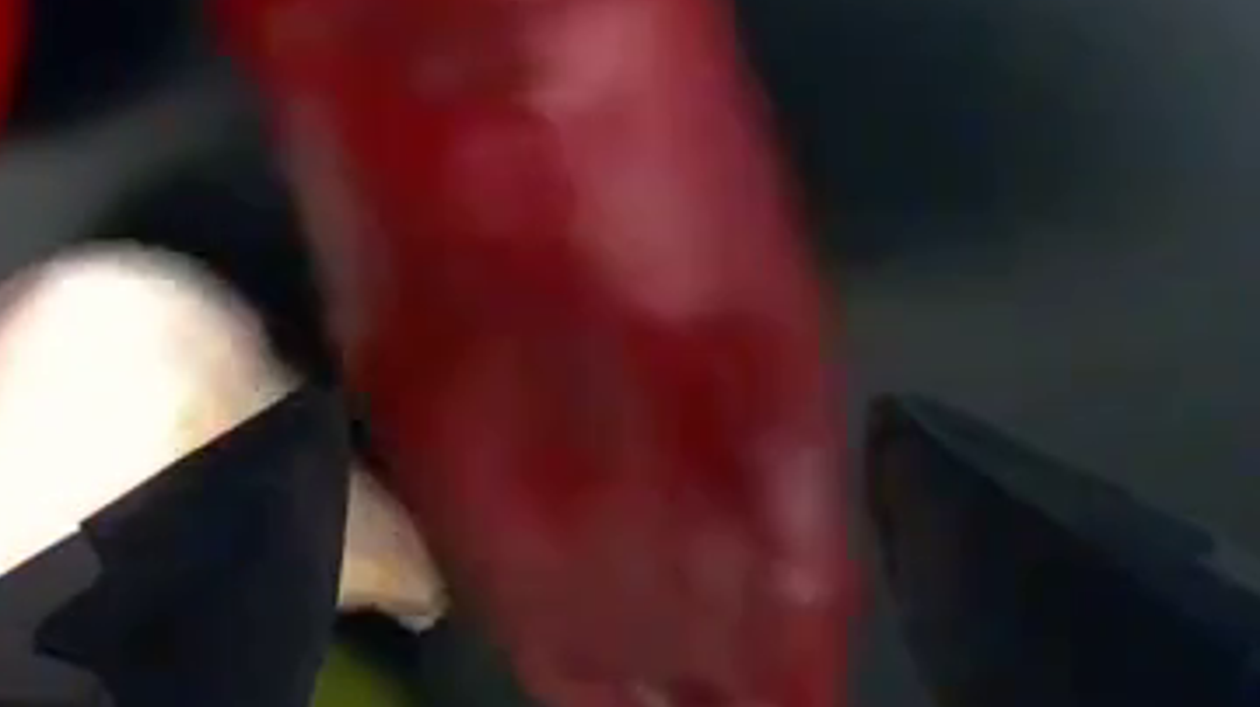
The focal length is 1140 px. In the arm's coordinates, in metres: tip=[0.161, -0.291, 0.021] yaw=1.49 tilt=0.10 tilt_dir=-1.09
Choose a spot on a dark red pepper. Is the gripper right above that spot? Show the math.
Dark red pepper: at (565, 274)
Where the gripper would land: (623, 445)
Offset right in the image ~ -0.005 m
Offset up in the image ~ 0.021 m
Image right, in the arm's axes = (cos(yaw), sin(yaw)) = (cos(1.49), sin(1.49)) = (0.081, 0.997)
Image up, in the arm's axes = (-sin(yaw), cos(yaw)) = (-0.997, 0.081)
Move = offset right * image right + offset up * image up = -0.005 * (0.081, 0.997) + 0.021 * (-0.997, 0.081) = (-0.021, -0.003) m
Goal = tip + move = (0.161, -0.291) + (-0.021, -0.003) = (0.140, -0.294) m
Length of the move = sqrt((-0.021)**2 + (-0.003)**2) = 0.021 m
Lined up (within 0.02 m)? 0.021 >= 0.02, so no
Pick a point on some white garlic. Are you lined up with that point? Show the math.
White garlic: at (57, 432)
Where the gripper would land: (623, 445)
Offset right in the image ~ -0.054 m
Offset up in the image ~ 0.002 m
Image right, in the arm's axes = (cos(yaw), sin(yaw)) = (cos(1.49), sin(1.49)) = (0.081, 0.997)
Image up, in the arm's axes = (-sin(yaw), cos(yaw)) = (-0.997, 0.081)
Move = offset right * image right + offset up * image up = -0.054 * (0.081, 0.997) + 0.002 * (-0.997, 0.081) = (-0.006, -0.054) m
Goal = tip + move = (0.161, -0.291) + (-0.006, -0.054) = (0.155, -0.345) m
Length of the move = sqrt((-0.006)**2 + (-0.054)**2) = 0.054 m
Lined up (within 0.02 m)? 0.054 >= 0.02, so no
